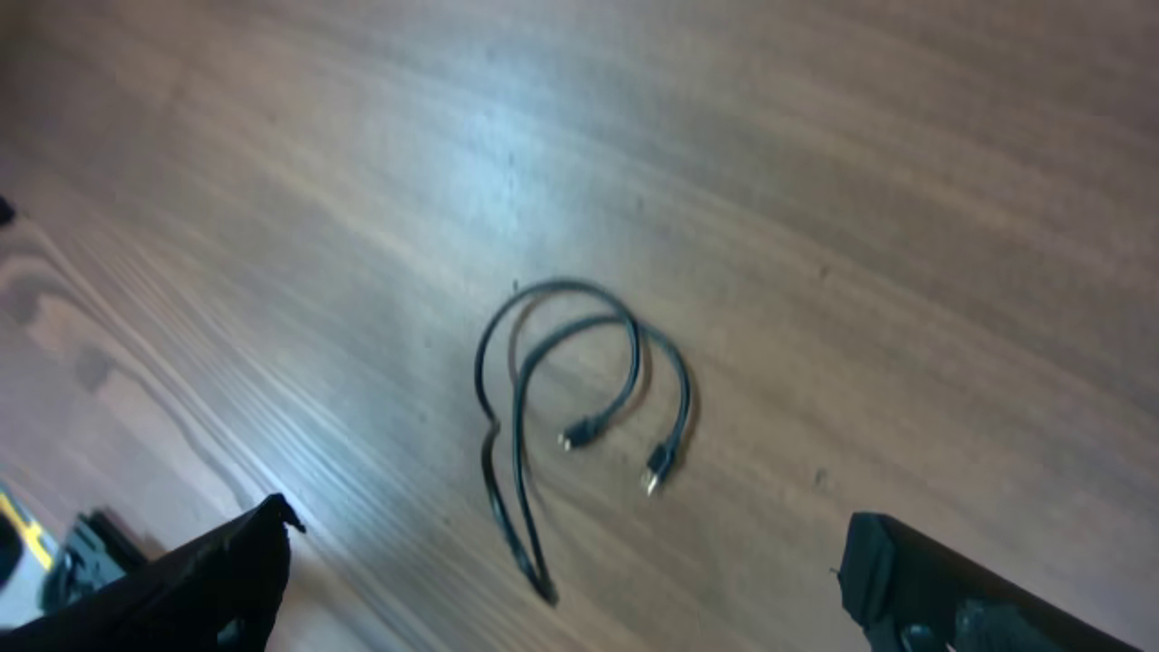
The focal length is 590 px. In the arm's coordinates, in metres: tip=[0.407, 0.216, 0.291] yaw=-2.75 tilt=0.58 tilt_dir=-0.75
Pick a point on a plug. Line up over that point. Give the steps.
Plug: pixel (661, 460)
Going straight down, the gripper lands at: (696, 417)
Error right in the image ≈ -0.023 m
Error up in the image ≈ -0.029 m
Image right, in the arm's axes = (cos(yaw), sin(yaw)) = (cos(-2.75), sin(-2.75)) = (-0.924, -0.382)
Image up, in the arm's axes = (-sin(yaw), cos(yaw)) = (0.382, -0.924)
Move = error right * image right + error up * image up = -0.023 * (-0.924, -0.382) + (-0.029) * (0.382, -0.924) = (0.010, 0.036) m
New position = tip + move = (0.407, 0.216) + (0.010, 0.036) = (0.417, 0.252) m
Length of the move = sqrt(0.010^2 + 0.036^2) = 0.037 m
Lined up already (within 0.02 m)? 0.037 >= 0.02, so no
